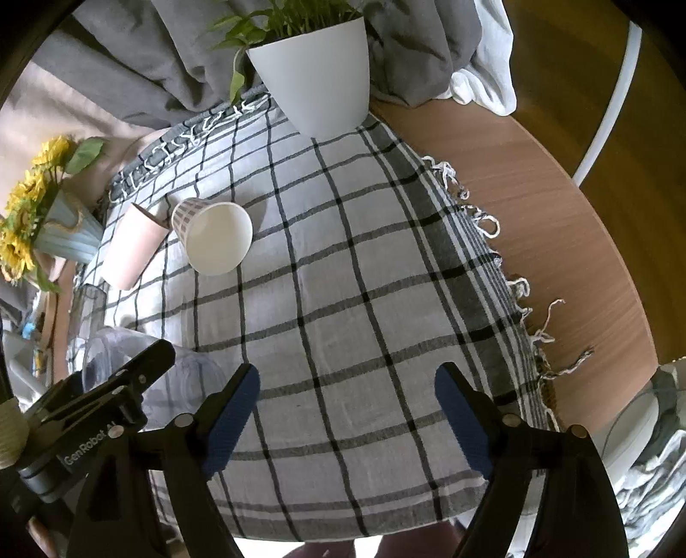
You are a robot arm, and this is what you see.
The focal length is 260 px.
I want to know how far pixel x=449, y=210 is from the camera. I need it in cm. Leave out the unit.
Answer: 22.5
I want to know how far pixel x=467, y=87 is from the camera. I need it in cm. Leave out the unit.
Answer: 27.4
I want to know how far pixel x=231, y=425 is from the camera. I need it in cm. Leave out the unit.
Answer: 7.9
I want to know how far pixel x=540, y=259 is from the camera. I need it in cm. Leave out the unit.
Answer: 20.2
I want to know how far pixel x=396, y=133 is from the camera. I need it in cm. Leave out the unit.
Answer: 29.0
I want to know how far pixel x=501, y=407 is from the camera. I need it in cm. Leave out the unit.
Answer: 16.4
